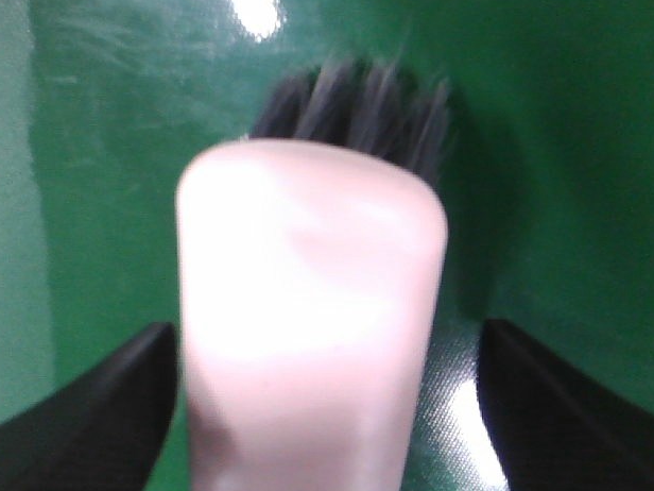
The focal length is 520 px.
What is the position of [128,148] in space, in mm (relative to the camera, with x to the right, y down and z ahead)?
(-49, -24, 130)

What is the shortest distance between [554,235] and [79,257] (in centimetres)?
12.4

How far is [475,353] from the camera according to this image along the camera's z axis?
142 millimetres

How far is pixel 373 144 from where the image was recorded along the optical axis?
0.116m

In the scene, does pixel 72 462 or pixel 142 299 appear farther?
pixel 142 299

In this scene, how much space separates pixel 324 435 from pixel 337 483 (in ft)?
0.033

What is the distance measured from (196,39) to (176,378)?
0.079 meters

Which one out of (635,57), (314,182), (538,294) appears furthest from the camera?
(538,294)

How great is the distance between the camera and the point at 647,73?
10.7 cm

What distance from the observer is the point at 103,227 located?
5.56 inches

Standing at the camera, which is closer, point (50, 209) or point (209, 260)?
point (209, 260)

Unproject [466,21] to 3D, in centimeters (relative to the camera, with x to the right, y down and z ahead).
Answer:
(2.9, -4.6, 10.7)

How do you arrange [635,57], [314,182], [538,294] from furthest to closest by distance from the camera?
[538,294], [635,57], [314,182]

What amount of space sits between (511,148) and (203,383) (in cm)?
8.1

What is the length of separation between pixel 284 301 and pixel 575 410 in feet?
0.173

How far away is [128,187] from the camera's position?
13.5 cm

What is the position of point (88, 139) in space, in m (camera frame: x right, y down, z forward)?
(-0.059, -0.026, 0.131)

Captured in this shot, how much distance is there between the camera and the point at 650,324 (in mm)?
129

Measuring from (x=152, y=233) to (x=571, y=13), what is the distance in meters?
0.110

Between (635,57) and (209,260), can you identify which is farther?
(635,57)

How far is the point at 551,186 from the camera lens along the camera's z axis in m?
0.119

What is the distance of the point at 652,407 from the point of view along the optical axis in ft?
0.458

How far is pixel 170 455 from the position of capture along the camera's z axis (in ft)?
0.577
